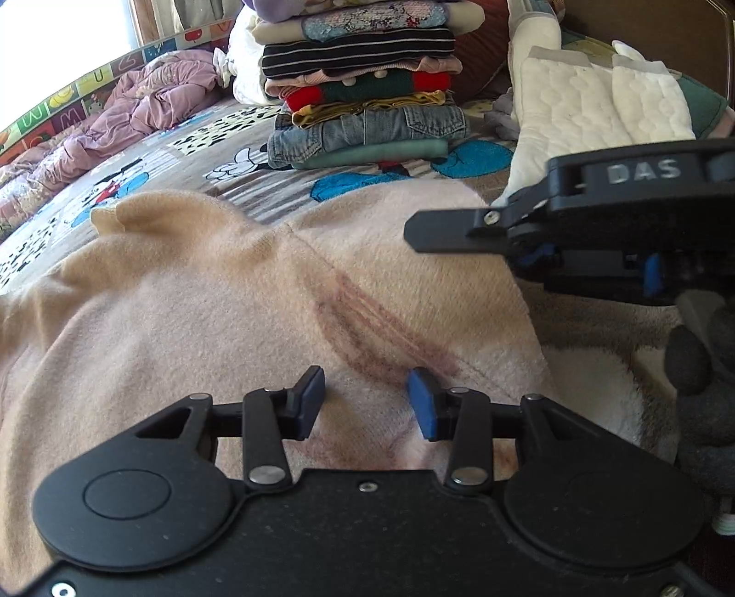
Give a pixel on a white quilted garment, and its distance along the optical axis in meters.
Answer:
(592,109), 0.226 meters

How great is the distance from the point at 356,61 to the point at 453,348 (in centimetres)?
29.2

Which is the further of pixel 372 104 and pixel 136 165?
pixel 136 165

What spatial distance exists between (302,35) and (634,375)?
1.218 ft

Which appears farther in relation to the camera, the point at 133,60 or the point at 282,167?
the point at 133,60

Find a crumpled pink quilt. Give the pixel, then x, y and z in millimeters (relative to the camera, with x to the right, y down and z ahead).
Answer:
[137,109], at (-897, -713, 955)

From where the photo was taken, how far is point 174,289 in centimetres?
22.9

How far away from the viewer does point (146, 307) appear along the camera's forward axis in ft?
0.718

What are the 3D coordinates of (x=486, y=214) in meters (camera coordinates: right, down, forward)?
(0.044, -0.031, 0.124)

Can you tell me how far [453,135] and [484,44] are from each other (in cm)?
29.6

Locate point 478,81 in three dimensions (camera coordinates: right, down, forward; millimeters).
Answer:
(191, -376, 500)

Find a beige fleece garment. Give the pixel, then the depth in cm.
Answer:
(193, 312), 20.7 cm

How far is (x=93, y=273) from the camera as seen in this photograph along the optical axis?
250 millimetres

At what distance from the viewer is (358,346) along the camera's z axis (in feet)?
0.544

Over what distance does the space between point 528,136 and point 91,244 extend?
16.32 inches

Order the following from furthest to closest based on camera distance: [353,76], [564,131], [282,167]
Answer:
[282,167]
[353,76]
[564,131]

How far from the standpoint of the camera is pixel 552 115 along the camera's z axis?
0.801 feet

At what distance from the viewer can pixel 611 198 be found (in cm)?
7.0

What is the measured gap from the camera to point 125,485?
47mm

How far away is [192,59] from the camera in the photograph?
3.301 ft
